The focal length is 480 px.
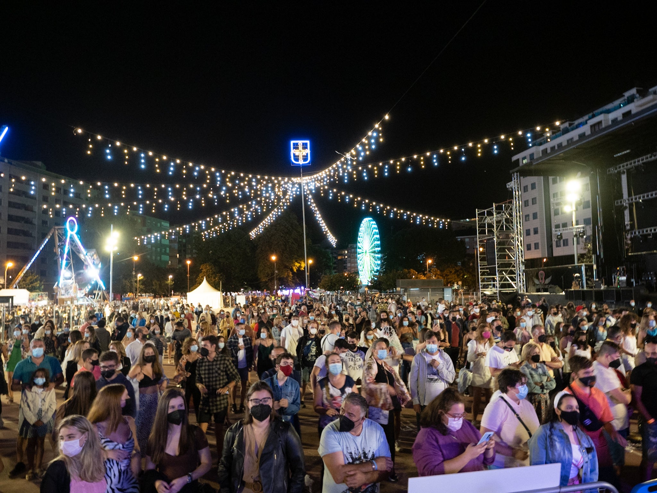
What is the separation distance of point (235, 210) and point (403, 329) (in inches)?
855

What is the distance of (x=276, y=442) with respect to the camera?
3.32m

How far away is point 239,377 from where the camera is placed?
7.19 m

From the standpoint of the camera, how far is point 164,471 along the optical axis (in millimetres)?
3354

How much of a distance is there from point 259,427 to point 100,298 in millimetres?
32240

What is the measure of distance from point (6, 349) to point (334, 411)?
7505mm

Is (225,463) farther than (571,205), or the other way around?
(571,205)

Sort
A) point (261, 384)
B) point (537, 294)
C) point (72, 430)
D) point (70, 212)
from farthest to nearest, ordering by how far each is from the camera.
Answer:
1. point (70, 212)
2. point (537, 294)
3. point (261, 384)
4. point (72, 430)

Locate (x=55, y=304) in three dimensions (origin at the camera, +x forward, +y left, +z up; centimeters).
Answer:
(2055, 1171, -250)

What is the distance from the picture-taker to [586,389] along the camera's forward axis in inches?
175

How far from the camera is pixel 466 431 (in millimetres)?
3381

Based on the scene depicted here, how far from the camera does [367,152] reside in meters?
19.4

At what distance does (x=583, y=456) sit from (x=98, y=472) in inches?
129

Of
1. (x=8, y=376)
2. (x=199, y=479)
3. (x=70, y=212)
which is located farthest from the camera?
(x=70, y=212)

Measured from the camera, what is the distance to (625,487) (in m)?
4.88

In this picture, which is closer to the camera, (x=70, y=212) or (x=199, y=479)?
(x=199, y=479)

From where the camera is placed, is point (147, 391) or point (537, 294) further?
point (537, 294)

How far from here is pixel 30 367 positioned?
238 inches

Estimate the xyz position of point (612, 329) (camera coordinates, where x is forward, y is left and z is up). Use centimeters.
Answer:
(695, -413, -121)

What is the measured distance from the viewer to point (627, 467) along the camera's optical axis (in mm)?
5535

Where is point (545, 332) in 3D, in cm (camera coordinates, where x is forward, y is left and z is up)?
(1144, -519, -205)

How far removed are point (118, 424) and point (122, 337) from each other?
8.21 m

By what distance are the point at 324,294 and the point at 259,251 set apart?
23308 mm
